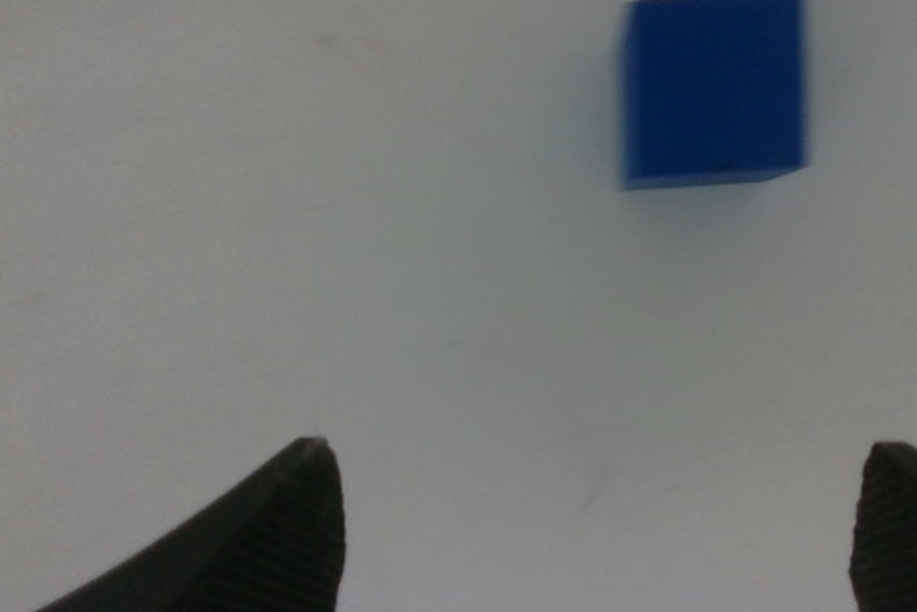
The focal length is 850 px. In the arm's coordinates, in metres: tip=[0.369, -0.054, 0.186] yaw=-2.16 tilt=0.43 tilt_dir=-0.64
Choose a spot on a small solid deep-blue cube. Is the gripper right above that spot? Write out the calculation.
Small solid deep-blue cube: pixel (712, 48)
Spot straight below the gripper: (562, 408)
Error right in the image ≈ 0.042 m
Error up in the image ≈ 0.106 m
Image right, in the arm's axes = (cos(yaw), sin(yaw)) = (cos(-2.16), sin(-2.16)) = (-0.556, -0.831)
Image up, in the arm's axes = (-sin(yaw), cos(yaw)) = (0.831, -0.556)
Move = error right * image right + error up * image up = 0.042 * (-0.556, -0.831) + 0.106 * (0.831, -0.556) = (0.065, -0.094) m
Target = tip + move = (0.369, -0.054) + (0.065, -0.094) = (0.434, -0.148) m
Distance to move = sqrt(0.065^2 + (-0.094)^2) = 0.114 m
Lined up (within 0.02 m)? 0.114 >= 0.02, so no
